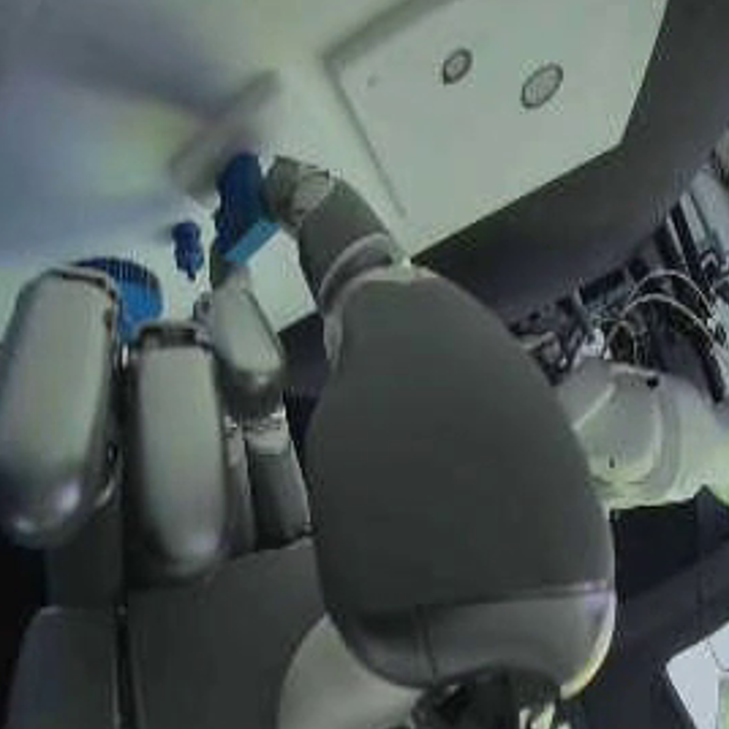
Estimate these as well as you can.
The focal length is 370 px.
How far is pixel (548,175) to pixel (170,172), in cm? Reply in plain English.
Going straight from pixel (548,175) to pixel (170,172) covers 22cm.
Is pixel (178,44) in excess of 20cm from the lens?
nope
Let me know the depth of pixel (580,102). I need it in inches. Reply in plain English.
The depth of pixel (580,102) is 6in.
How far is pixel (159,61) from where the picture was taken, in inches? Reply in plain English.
Pixel (159,61) sits 3in from the camera.
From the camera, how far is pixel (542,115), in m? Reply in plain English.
From the lens, pixel (542,115) is about 0.16m away.
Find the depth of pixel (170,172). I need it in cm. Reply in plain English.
Pixel (170,172) lies at roughly 12cm from the camera.
